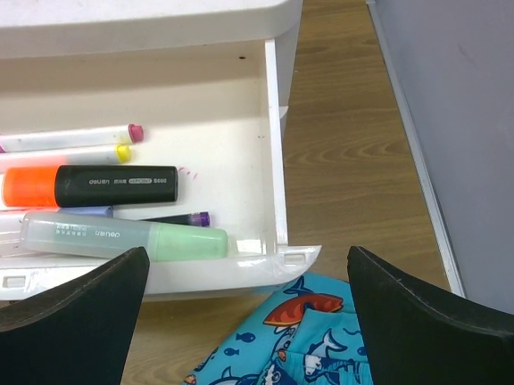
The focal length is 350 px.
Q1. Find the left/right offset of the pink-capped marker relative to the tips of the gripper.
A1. left by 8.0 cm

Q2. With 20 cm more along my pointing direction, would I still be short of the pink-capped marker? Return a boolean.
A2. false

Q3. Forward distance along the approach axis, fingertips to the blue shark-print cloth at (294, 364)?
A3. around 2.0 cm

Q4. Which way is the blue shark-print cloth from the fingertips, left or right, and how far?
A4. right by 3.9 cm

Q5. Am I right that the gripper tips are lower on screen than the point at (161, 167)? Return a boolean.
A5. true

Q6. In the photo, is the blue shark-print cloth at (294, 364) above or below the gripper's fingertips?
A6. below

